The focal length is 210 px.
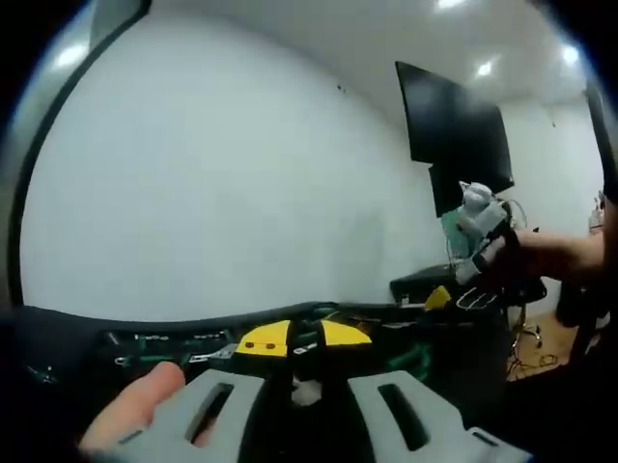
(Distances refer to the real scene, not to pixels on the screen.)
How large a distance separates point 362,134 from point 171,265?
148.8 centimetres

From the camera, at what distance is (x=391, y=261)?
133.8 cm

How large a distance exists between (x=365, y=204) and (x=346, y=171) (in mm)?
237

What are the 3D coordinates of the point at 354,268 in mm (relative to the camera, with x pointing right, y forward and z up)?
(225, 1063, -200)

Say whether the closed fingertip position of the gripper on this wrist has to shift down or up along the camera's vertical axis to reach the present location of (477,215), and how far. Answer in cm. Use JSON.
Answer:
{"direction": "up", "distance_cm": 7.1}

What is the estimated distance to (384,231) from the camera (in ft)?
4.384

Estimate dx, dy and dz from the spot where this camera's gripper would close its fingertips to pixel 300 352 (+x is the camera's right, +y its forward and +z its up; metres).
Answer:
(-0.014, 0.121, -0.117)

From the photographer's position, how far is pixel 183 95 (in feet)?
1.875

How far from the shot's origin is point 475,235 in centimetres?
21.4

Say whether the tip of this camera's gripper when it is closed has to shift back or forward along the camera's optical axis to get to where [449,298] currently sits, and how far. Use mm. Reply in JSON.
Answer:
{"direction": "forward", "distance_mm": 94}

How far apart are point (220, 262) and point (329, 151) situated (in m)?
0.837

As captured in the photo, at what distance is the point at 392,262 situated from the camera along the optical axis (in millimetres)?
1343

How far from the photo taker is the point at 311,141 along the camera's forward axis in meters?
1.020

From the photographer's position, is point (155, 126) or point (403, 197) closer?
point (155, 126)

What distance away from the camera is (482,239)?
0.199m

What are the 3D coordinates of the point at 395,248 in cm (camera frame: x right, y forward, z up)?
(60.1, 139.9, -12.6)

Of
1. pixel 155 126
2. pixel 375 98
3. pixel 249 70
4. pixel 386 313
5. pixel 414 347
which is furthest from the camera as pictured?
pixel 375 98

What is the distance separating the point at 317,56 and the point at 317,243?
1.544 meters

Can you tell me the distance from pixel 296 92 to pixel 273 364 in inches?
51.65

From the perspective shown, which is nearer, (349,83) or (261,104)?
(261,104)

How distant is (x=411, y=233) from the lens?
1.658 meters

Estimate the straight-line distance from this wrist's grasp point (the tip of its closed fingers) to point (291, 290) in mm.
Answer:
690

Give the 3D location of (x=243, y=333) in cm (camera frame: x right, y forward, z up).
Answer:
(-12.6, 32.6, -18.7)

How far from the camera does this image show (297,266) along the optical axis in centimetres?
82.5

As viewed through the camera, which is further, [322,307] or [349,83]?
[349,83]

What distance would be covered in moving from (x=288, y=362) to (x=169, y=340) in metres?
0.304

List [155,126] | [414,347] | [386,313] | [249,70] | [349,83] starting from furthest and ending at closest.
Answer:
[349,83], [249,70], [155,126], [386,313], [414,347]
